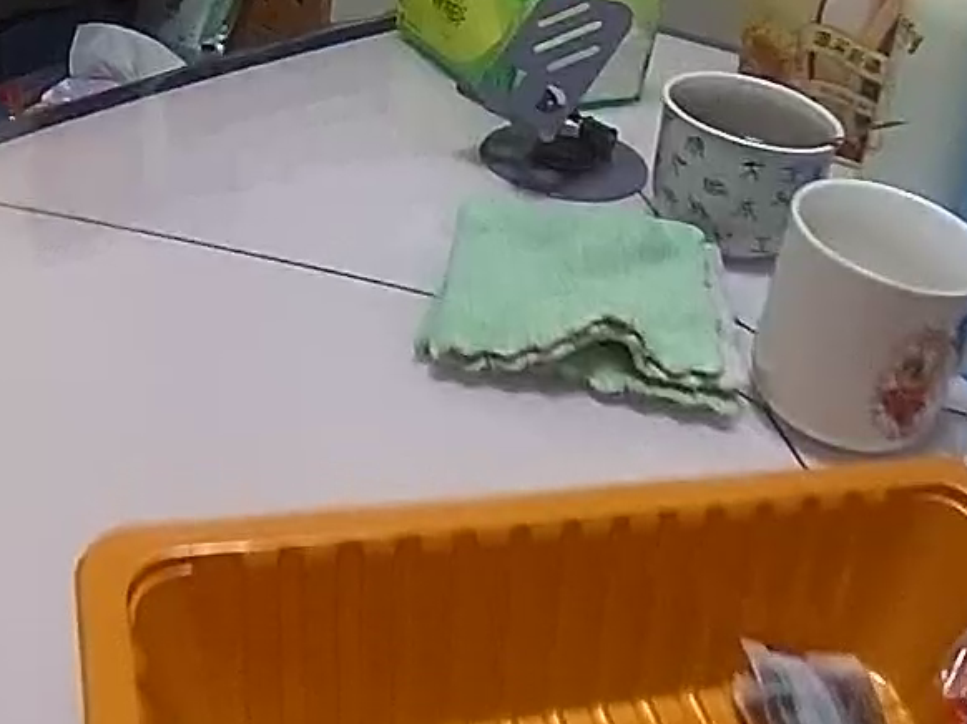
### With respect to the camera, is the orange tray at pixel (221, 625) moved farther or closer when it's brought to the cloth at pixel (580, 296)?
farther

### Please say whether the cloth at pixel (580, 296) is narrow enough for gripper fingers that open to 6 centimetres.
no

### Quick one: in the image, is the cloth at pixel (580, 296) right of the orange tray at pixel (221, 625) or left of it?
right

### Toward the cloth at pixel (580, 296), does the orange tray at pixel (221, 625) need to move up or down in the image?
up

